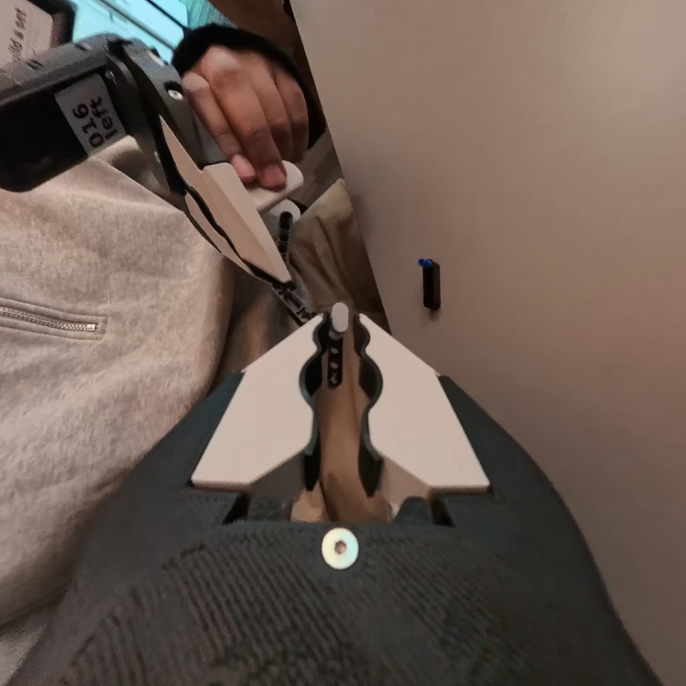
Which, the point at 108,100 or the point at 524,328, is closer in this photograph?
the point at 524,328

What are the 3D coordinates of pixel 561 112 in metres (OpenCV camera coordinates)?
(0.111, -0.117, 0.151)

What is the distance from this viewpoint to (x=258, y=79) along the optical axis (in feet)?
0.599

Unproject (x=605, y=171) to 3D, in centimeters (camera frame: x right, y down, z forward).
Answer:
(12.0, -7.9, 13.6)

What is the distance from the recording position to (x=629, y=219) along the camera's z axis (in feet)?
0.422

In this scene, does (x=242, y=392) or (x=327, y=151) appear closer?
(x=242, y=392)

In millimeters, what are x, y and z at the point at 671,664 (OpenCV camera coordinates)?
(118, 115, 107)

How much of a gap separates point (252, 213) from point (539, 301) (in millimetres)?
151

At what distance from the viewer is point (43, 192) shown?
0.242 metres

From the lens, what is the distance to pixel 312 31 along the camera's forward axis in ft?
1.135

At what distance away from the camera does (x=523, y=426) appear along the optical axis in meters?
0.149

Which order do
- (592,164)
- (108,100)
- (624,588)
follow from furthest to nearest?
(108,100)
(592,164)
(624,588)

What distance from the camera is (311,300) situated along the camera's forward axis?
31.4cm

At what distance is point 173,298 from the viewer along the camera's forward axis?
0.891 ft

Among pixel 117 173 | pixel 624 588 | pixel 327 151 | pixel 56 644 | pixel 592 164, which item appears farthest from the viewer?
pixel 327 151

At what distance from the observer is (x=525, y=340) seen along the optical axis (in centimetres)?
15.3

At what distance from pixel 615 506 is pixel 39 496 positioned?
1.002 ft

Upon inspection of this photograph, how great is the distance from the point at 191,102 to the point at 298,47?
200.9 cm

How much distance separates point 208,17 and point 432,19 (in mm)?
5469

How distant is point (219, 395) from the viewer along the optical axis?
0.086m

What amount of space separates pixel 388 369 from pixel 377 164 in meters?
0.216

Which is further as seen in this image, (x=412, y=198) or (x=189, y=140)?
(x=412, y=198)

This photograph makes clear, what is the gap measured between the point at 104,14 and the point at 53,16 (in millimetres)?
4875
